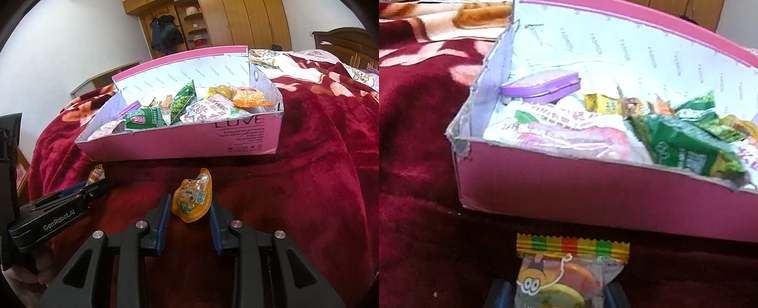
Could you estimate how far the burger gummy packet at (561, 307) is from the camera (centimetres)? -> ~9.8 cm
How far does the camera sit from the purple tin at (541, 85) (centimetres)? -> ~19.6 cm
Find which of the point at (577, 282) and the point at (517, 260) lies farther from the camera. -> The point at (517, 260)
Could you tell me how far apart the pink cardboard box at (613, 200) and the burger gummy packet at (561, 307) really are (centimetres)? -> ~5.6 cm
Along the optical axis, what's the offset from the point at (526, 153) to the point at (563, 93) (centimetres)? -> ~9.6 cm
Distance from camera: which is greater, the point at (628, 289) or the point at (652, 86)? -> The point at (652, 86)
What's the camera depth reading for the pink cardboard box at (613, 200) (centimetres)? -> ~13.3 cm
